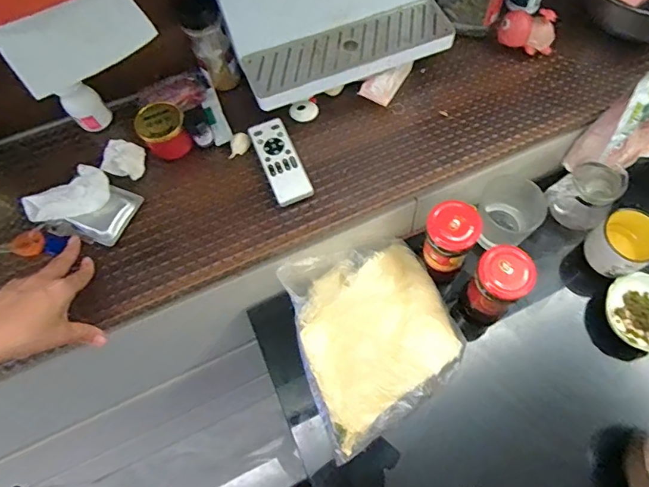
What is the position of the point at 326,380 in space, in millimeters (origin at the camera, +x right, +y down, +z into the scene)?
(6, 175, 607)

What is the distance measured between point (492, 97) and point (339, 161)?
237mm

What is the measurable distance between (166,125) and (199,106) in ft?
0.232

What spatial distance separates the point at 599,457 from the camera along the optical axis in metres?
0.586

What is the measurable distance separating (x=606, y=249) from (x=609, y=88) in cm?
22.6

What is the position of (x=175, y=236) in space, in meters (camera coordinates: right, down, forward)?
(-0.173, -0.010, 0.576)

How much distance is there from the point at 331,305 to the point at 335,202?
0.475 feet

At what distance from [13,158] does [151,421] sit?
0.655m

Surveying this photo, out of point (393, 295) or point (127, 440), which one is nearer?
point (393, 295)

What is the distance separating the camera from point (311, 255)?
1.986 feet

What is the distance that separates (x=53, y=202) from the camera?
563 mm

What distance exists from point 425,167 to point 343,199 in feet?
0.374

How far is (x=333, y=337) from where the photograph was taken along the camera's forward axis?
617mm

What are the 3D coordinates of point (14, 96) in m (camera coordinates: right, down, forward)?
(-0.371, -0.182, 0.604)

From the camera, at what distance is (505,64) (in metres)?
0.630

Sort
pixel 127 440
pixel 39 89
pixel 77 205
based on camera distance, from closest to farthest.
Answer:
1. pixel 39 89
2. pixel 77 205
3. pixel 127 440

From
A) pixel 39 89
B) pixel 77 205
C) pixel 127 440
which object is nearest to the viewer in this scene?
pixel 39 89

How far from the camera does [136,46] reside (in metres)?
0.481

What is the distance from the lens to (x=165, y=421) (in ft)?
3.592

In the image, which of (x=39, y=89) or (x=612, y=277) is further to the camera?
(x=612, y=277)

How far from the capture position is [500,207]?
0.643 metres

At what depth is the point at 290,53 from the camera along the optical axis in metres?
0.587
